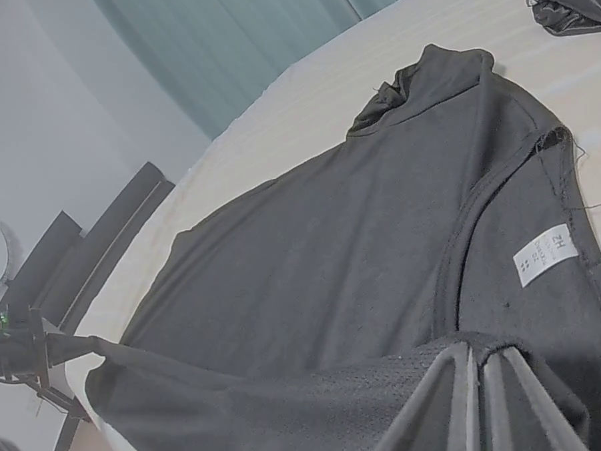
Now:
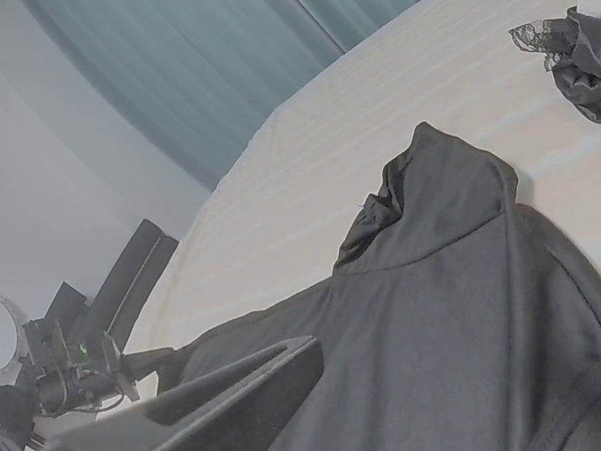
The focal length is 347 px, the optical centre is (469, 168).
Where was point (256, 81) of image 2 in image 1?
[274, 40]
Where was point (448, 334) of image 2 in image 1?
[431, 147]
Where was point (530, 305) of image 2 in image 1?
[490, 116]
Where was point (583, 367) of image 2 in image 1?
[520, 145]
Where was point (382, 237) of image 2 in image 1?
[389, 113]
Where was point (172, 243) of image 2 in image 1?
[170, 184]
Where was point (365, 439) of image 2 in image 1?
[356, 220]
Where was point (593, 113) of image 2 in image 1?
[555, 30]
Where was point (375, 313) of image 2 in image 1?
[377, 151]
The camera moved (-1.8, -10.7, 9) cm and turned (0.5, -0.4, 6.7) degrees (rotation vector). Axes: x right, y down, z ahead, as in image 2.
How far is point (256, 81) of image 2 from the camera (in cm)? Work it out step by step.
In image 1: (274, 40)
Lens distortion: too large to triangulate
Depth by eye ≈ 166.6 cm
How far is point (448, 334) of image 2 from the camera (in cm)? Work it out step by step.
In image 1: (431, 147)
Lens distortion: too large to triangulate
Depth by eye ≈ 18.9 cm
